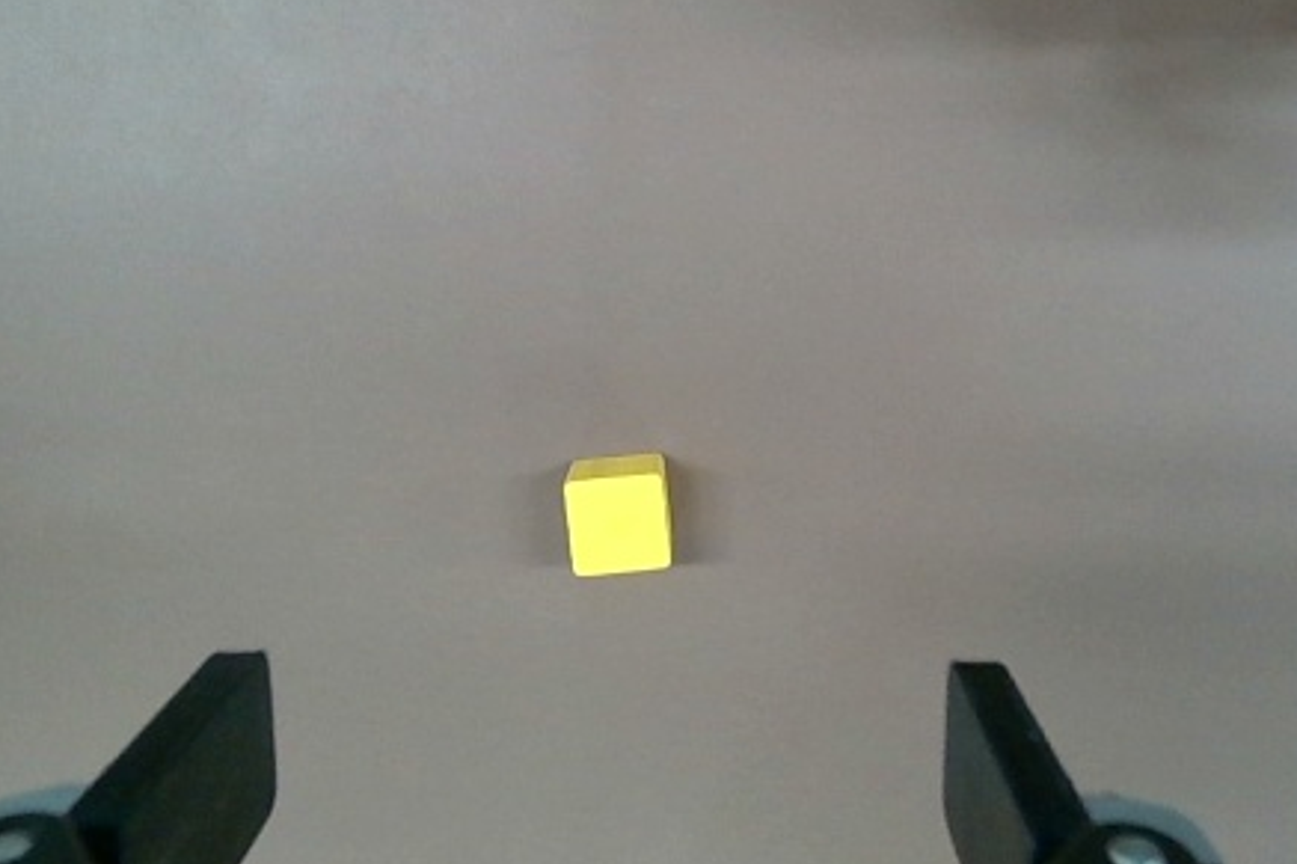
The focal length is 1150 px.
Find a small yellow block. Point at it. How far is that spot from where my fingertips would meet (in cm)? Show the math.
Where the fingertips would meet: at (620, 690), depth ≈ 16.4 cm
Small yellow block: at (612, 497), depth ≈ 57.5 cm
Forward = object depth − fingertip depth = 57.5 − 16.4 = 41.1 cm
Right of the fingertips ≈ -3.1 cm
Down from the fingertips ≈ 5.3 cm
Straight-line distance = √(forward² + right² + down²) = √(41.1² + (-3.1)² + 5.3²) = 41.6 cm
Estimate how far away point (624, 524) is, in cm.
57.6
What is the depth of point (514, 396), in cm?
62.5
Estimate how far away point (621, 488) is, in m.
0.575
